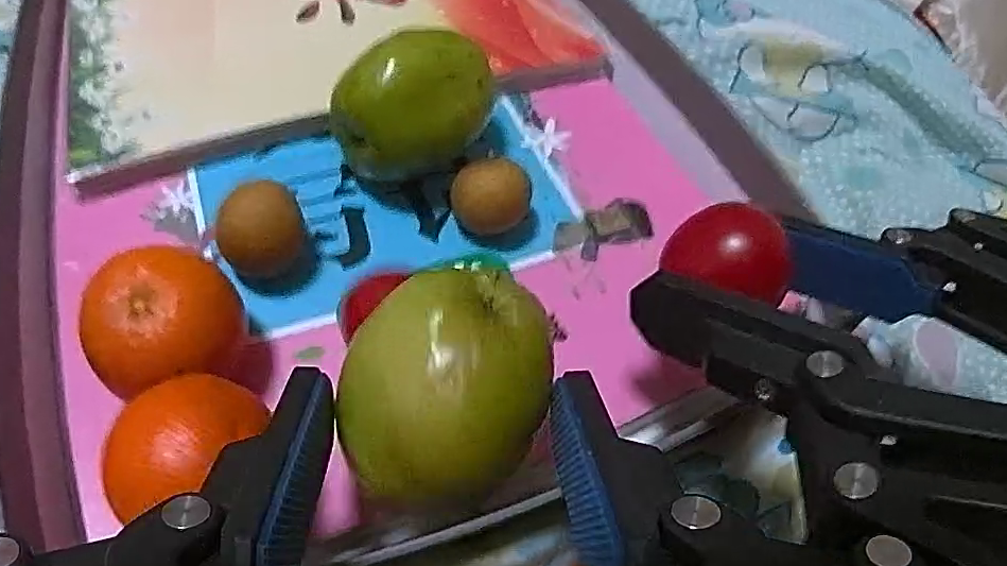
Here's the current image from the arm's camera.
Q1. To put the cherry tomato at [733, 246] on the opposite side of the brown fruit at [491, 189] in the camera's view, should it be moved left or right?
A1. Left

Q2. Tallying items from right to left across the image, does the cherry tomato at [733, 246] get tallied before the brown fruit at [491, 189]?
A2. Yes

